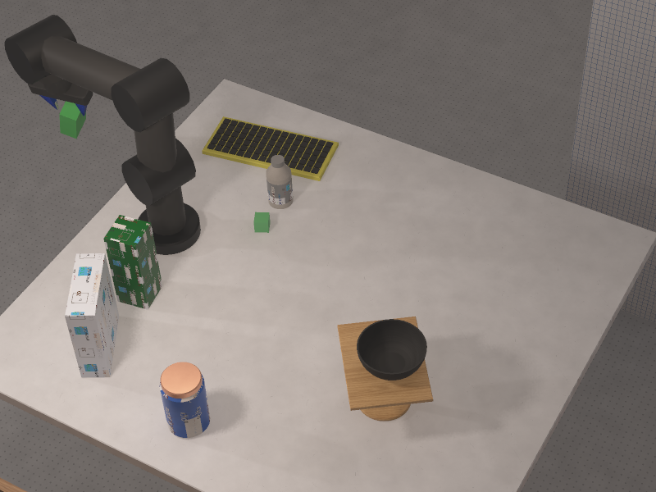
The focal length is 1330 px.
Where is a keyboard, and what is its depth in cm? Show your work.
Position in the image: (268, 143)
Edge pixels: (211, 134), (329, 161)
Span in the image = √((329 - 211)² + (161 - 134)²) = 121 px
Actual span ≈ 30.0 cm
Depth = focal length · actual span / span in the image = 1330 · 30.0 / 121 = 329.8 cm
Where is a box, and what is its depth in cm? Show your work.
Position in the image: (92, 315)
Edge pixels: (91, 253), (91, 376)
Span in the image = 376 - 253 = 123 px
Actual span ≈ 25.4 cm
Depth = focal length · actual span / span in the image = 1330 · 25.4 / 123 = 274.7 cm
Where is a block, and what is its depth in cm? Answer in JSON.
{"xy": [70, 120], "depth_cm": 305.6}
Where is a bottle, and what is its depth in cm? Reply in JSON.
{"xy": [279, 184], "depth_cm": 300.0}
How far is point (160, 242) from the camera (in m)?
2.952
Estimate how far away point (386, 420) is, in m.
2.642
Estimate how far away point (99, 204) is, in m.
4.218
